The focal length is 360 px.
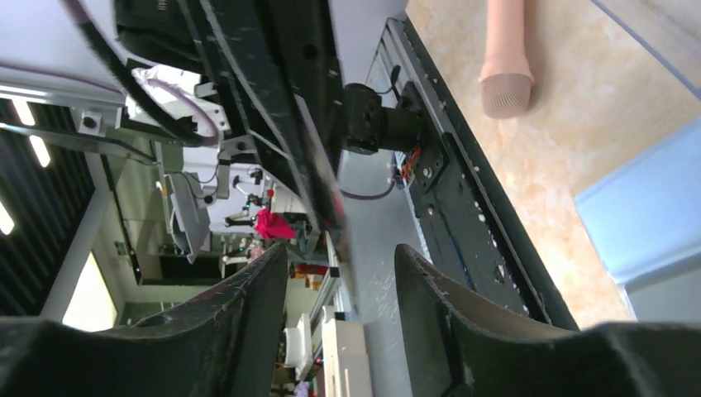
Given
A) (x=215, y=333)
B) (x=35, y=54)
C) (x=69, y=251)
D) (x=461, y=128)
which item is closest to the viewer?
(x=215, y=333)

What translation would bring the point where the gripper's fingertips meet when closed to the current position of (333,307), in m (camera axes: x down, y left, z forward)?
(0.250, 0.040, 0.763)

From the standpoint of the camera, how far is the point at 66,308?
3678mm

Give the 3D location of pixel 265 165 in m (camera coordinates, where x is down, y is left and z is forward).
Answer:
(-0.020, 0.049, 0.207)

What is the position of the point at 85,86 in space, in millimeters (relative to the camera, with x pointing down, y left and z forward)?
(-239, 554, 737)

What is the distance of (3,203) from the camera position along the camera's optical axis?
118.06 inches

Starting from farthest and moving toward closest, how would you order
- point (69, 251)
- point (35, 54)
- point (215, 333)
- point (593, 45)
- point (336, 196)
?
1. point (69, 251)
2. point (35, 54)
3. point (593, 45)
4. point (336, 196)
5. point (215, 333)

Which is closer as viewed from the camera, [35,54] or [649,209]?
[649,209]

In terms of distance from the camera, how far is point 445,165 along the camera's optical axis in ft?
1.539

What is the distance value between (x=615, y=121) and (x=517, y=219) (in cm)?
12.1

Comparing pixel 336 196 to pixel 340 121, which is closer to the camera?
pixel 336 196

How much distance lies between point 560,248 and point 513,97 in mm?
141

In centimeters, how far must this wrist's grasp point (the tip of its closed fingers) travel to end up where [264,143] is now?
9.1

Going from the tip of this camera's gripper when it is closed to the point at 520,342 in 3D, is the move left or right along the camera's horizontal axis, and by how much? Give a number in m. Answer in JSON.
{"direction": "right", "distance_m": 0.024}

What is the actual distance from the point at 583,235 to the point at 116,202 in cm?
526.3

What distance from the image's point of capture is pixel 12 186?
121.35 inches

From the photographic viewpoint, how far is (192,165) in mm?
884

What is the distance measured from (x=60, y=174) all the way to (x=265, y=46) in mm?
4737

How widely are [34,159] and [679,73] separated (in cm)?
445.0

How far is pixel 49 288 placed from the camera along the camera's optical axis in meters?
3.706

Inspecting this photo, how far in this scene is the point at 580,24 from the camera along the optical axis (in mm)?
293

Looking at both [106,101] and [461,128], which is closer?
[461,128]

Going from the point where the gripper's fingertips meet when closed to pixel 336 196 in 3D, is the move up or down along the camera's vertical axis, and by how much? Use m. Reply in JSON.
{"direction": "up", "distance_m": 0.022}

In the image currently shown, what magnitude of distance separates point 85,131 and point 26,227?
3.557 meters

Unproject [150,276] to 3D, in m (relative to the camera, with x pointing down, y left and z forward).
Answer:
(0.977, 2.595, 4.583)

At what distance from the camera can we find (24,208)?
3.247m

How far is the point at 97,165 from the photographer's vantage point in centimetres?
441.3
